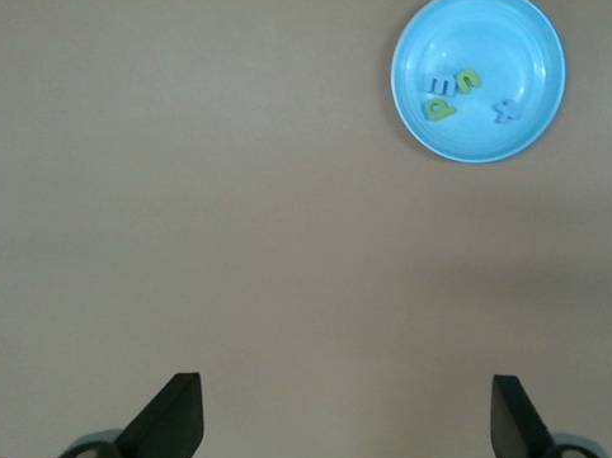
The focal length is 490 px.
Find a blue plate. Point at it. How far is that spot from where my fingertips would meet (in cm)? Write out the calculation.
Where the fingertips would meet: pixel (346, 403), depth ~ 16.4 cm
Blue plate: pixel (479, 58), depth ~ 58.6 cm
Forward = object depth - fingertip depth = 58.6 - 16.4 = 42.2 cm
Right of the fingertips ~ 13.2 cm
Down from the fingertips ~ -25.1 cm
Distance = sqrt(forward**2 + right**2 + down**2) = sqrt(42.2**2 + 13.2**2 + (-25.1)**2) = 50.8 cm
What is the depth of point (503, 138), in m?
0.596
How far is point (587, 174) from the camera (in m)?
0.606
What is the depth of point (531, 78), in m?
0.584
